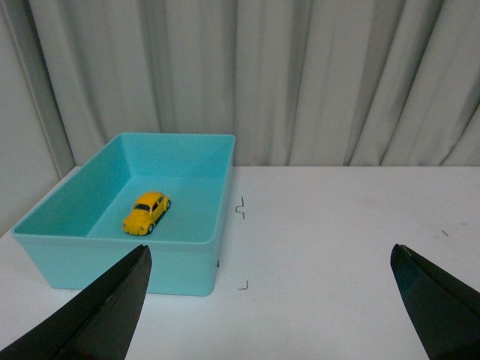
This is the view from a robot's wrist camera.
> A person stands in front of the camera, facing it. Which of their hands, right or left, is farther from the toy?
left
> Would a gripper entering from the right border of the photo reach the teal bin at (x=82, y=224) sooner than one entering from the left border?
no
